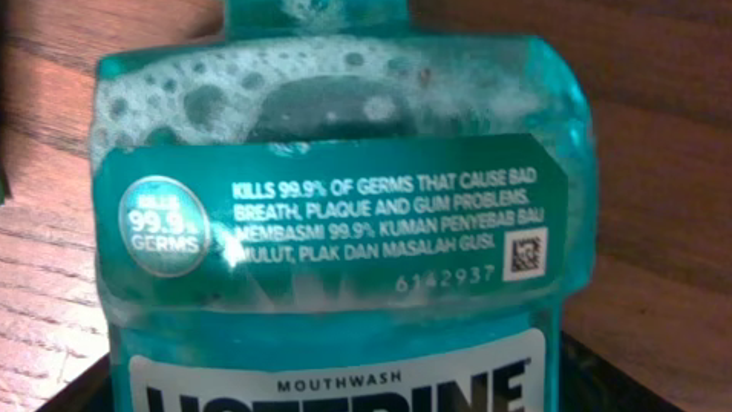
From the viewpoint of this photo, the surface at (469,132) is 2 in away.
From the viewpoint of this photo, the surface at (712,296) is 4 in away.
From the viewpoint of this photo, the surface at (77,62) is 3 in away.
